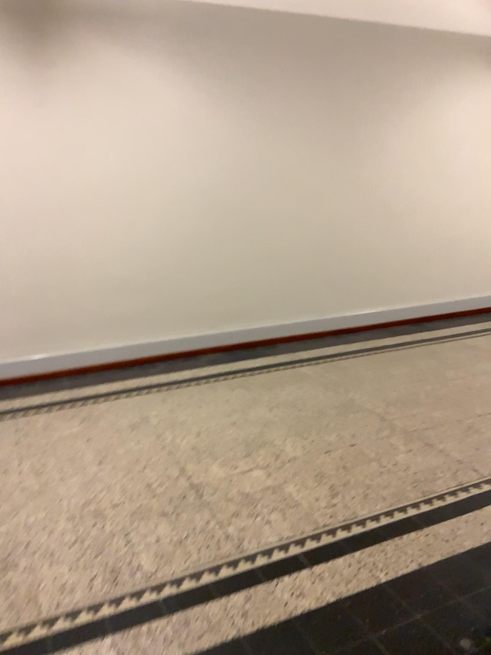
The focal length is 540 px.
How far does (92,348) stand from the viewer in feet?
15.5

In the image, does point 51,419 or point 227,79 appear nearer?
point 51,419

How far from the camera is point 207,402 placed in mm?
4000

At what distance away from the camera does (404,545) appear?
92.4 inches

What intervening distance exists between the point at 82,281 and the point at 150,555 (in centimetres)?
281

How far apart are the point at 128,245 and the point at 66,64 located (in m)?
1.47

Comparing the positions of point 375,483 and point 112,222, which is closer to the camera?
point 375,483

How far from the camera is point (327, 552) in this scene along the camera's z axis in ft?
7.52

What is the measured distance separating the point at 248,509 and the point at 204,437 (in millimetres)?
844

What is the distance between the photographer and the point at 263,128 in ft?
16.4

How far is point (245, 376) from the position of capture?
4543mm

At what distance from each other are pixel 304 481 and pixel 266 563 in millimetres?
684

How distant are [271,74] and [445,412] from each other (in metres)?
3.29

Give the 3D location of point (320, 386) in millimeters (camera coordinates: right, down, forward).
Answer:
(588, 517, 4254)

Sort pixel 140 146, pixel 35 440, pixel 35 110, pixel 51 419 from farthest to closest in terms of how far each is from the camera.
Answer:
pixel 140 146, pixel 35 110, pixel 51 419, pixel 35 440

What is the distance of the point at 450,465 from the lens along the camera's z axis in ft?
9.86

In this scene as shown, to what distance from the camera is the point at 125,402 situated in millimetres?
4027

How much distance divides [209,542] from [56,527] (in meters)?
0.73

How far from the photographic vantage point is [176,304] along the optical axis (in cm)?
498

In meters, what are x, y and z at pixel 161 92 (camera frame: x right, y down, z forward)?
(-0.70, -1.91, 4.54)

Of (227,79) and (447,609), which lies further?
(227,79)

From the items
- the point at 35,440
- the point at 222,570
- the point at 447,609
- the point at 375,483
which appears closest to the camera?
the point at 447,609

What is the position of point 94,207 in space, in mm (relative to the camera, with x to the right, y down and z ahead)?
(-1242, -937, 4508)
